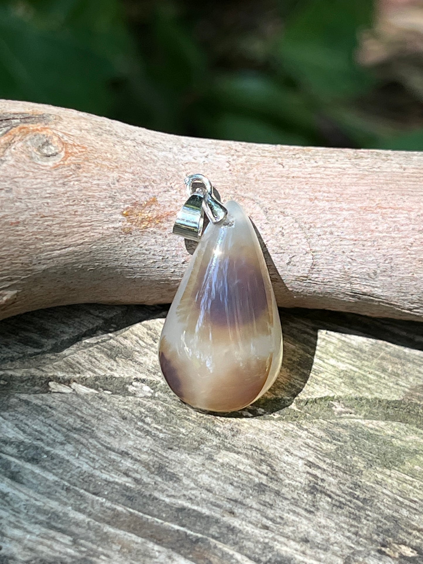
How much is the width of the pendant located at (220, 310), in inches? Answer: 0.6 inches
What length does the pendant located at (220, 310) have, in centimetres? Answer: 3.3 centimetres
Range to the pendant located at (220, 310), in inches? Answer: 4.4 inches
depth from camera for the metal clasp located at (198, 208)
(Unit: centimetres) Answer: 11.2 centimetres
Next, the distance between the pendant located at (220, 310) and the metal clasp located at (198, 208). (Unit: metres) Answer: 0.015 metres
